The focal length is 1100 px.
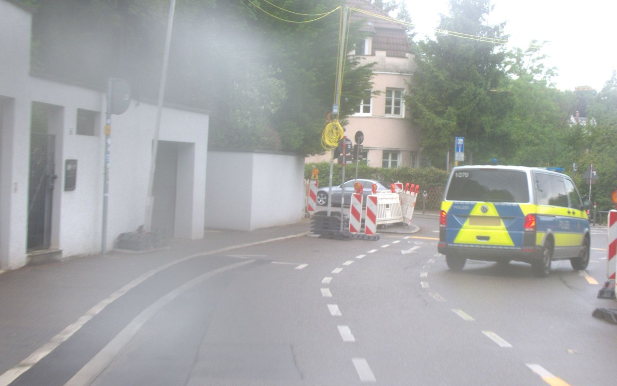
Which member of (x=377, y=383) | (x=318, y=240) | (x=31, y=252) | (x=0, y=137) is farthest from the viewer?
(x=318, y=240)

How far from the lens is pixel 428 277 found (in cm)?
1862

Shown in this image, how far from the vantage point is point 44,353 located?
889 cm

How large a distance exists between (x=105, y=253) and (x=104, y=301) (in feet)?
18.9

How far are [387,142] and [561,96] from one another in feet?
75.3

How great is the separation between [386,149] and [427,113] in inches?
107

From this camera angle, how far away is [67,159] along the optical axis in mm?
16713

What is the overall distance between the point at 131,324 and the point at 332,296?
14.1 feet

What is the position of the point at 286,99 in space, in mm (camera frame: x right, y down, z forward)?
(-535, -2354, 29218)

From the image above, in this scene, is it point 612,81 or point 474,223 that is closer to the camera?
point 474,223

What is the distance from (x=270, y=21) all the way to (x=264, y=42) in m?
0.94

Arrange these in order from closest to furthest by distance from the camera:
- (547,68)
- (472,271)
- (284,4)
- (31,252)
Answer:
(31,252)
(472,271)
(284,4)
(547,68)

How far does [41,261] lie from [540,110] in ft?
192

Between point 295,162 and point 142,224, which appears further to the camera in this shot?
point 295,162

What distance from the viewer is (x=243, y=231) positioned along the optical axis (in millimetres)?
27468

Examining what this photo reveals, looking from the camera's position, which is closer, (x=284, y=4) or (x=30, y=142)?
(x=30, y=142)

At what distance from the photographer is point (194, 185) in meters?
23.9

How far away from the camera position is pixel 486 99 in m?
53.4

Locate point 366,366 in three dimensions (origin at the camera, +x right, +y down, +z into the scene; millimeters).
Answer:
(500, 1467, 9159)

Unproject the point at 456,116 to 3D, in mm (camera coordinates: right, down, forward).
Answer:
(7225, -3462, 53175)

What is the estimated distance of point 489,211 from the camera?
743 inches

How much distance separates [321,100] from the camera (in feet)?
106

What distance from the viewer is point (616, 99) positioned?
6992 cm
